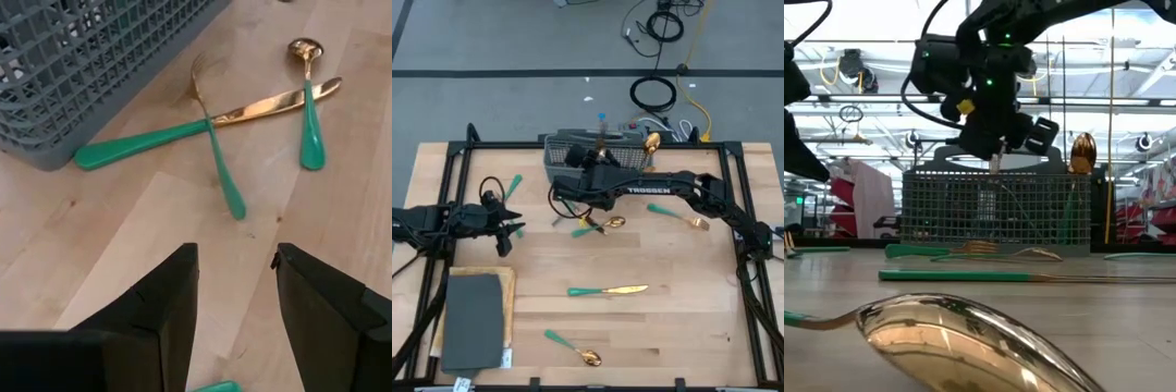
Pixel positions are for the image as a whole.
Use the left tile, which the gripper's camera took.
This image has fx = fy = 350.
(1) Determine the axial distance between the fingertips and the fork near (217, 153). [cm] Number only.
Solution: 15.8
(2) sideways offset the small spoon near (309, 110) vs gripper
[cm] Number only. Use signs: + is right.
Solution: 7.0
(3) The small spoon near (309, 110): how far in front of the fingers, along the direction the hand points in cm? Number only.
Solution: 19.2
